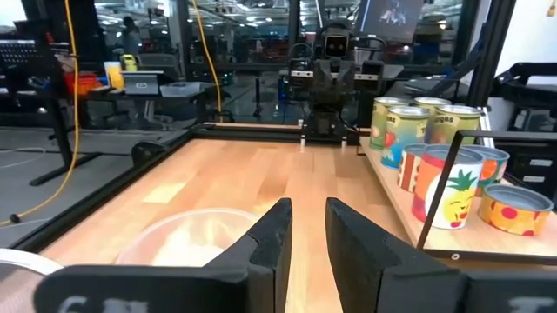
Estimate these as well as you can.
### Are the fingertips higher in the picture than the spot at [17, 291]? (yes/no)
Yes.

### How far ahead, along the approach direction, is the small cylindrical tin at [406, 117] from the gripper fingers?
About 35.2 cm.

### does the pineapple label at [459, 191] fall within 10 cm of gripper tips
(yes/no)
no

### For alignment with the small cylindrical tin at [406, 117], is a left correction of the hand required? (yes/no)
no

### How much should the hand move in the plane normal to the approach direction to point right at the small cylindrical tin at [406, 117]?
Right 19.1 cm / down 3.6 cm.

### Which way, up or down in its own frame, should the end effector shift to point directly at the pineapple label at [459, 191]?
Down.

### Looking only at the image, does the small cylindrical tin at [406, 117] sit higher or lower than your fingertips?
Higher.

